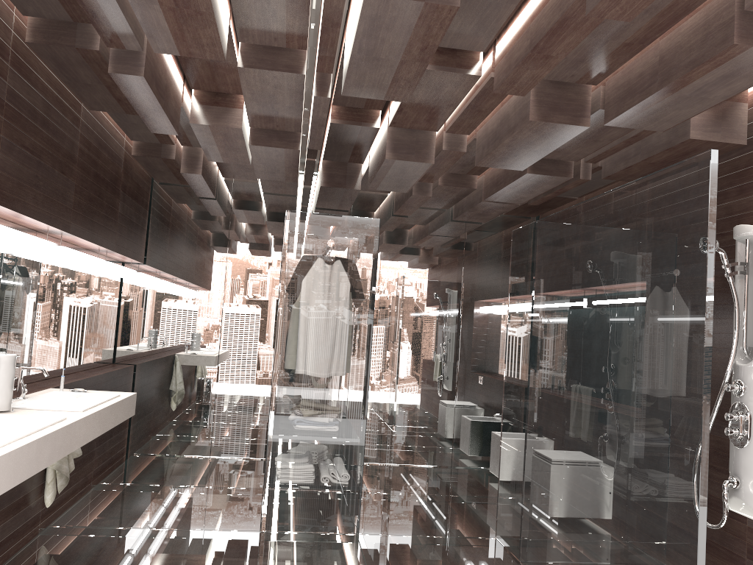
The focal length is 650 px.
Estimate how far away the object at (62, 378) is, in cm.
368.5
